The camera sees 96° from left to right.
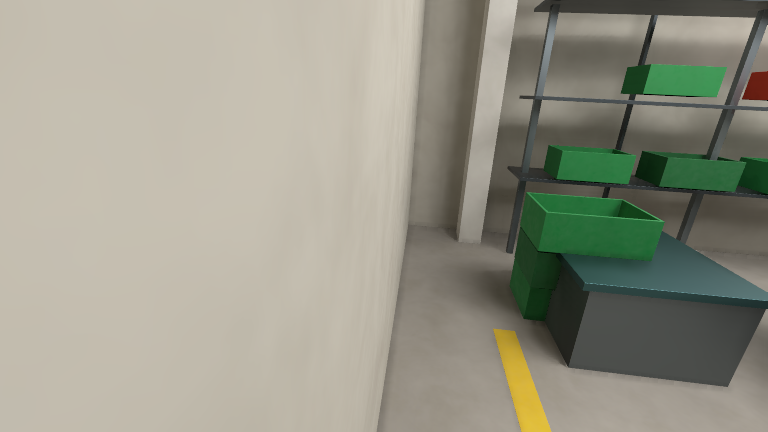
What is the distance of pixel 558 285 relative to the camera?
2362mm

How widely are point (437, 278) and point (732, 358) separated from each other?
6.188 ft

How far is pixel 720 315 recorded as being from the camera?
1.895 metres

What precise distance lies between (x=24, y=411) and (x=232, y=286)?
0.113 meters

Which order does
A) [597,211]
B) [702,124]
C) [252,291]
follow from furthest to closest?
[702,124], [597,211], [252,291]

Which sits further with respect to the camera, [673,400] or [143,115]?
[673,400]

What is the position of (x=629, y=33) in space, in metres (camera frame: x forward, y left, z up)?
(3.360, -2.381, 1.770)

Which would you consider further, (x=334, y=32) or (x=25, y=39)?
(x=334, y=32)

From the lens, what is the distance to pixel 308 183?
33.9cm

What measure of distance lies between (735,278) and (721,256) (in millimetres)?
2444

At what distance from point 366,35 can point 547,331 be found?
2.480m

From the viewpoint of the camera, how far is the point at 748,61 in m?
2.841

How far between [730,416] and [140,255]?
278.6 centimetres

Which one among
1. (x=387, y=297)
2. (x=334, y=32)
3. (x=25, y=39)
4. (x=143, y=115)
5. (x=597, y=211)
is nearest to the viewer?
(x=25, y=39)

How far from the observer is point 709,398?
194.9 cm

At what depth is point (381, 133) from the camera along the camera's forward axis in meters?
0.876

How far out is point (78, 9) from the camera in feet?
0.349

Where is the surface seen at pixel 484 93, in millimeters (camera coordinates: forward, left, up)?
(3324, -964, 1175)

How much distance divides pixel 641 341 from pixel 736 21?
334.3 cm

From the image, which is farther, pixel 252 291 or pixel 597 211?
pixel 597 211

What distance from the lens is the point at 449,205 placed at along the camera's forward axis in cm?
414.4

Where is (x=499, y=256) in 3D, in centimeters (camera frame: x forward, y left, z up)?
(356.1, -118.7, -41.6)

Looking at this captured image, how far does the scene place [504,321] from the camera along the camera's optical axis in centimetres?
253.0
